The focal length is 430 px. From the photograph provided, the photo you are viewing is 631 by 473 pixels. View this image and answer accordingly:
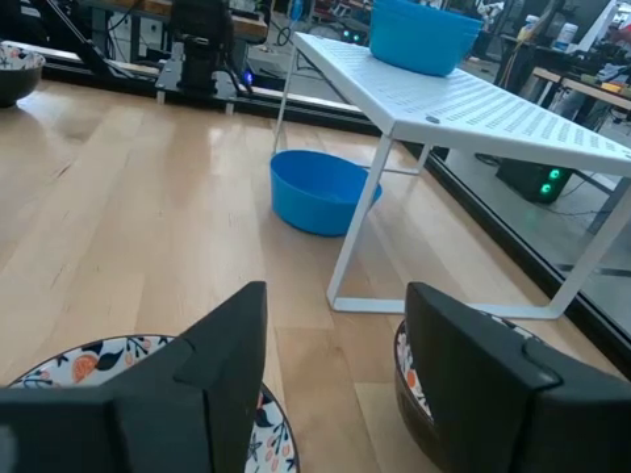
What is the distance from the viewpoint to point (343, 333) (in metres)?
0.318

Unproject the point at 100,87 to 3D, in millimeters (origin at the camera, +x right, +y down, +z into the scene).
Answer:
(-360, -249, 687)

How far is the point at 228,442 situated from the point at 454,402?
1.66 inches

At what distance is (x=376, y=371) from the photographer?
0.294 metres

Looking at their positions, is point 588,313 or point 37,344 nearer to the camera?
point 37,344

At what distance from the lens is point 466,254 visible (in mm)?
492

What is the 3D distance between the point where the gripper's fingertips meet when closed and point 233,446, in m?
0.044

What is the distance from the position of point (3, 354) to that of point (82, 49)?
58.4 centimetres

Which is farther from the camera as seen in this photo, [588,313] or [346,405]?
[588,313]

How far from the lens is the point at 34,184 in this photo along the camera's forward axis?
0.384 m

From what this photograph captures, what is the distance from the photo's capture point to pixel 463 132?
0.284 m

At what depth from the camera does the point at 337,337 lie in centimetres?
31.2

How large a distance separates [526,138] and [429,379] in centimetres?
27.2

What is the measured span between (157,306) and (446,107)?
0.874 feet

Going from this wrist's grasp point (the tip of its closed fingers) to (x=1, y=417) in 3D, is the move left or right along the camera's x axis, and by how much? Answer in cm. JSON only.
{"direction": "left", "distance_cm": 3.0}

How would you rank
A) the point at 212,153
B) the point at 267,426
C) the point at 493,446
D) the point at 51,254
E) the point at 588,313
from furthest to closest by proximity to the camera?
1. the point at 212,153
2. the point at 588,313
3. the point at 51,254
4. the point at 267,426
5. the point at 493,446

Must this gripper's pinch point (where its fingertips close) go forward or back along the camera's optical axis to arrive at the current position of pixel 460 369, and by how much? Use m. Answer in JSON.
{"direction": "back", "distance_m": 0.032}

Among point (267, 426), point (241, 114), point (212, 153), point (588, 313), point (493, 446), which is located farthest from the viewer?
point (241, 114)

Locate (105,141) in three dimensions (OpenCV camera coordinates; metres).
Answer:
(-0.261, -0.119, 0.513)

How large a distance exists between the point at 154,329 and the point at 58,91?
53.8 centimetres

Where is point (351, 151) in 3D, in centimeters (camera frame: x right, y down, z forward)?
(5.9, -14.1, 71.4)

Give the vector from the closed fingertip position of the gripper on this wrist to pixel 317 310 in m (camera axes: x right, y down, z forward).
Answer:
(-0.003, 0.039, 0.222)

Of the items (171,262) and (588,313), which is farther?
(588,313)

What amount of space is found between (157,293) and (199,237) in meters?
0.083

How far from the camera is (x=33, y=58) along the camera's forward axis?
0.571 meters

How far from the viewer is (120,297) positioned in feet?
0.962

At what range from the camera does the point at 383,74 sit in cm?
40.2
